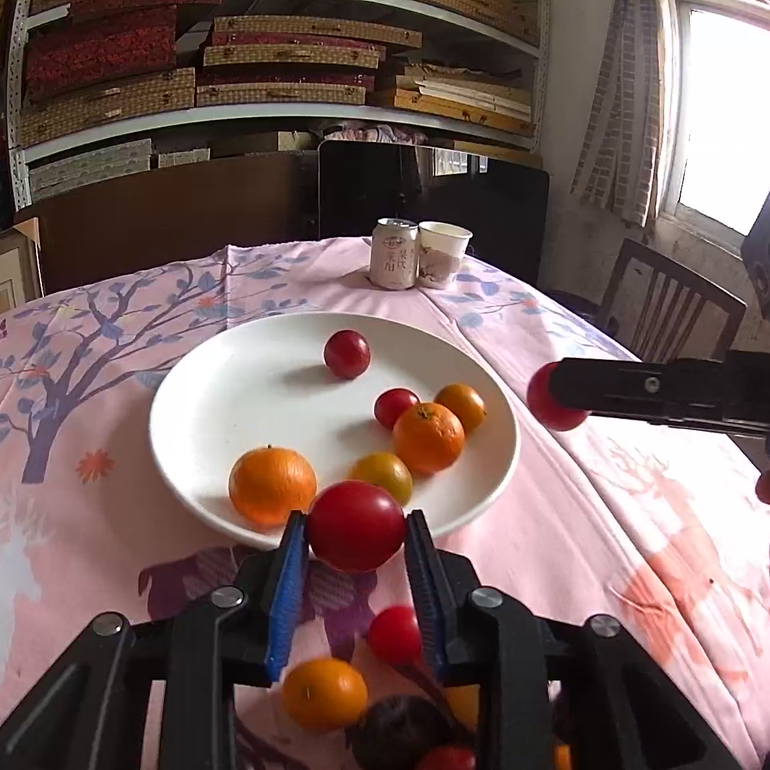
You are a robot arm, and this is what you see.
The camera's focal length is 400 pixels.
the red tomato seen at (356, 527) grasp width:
2.9 cm.
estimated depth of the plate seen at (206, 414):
28.1 cm.
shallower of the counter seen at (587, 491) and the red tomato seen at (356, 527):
The red tomato.
